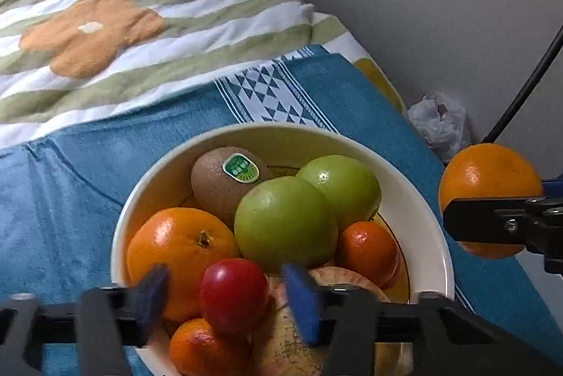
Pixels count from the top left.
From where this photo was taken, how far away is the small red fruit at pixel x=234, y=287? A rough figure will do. 164 millimetres.
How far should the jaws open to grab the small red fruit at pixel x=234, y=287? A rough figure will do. 30 millimetres.
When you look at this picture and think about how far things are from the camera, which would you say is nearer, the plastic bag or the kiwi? The kiwi.
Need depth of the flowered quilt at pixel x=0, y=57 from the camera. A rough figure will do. 649 millimetres.
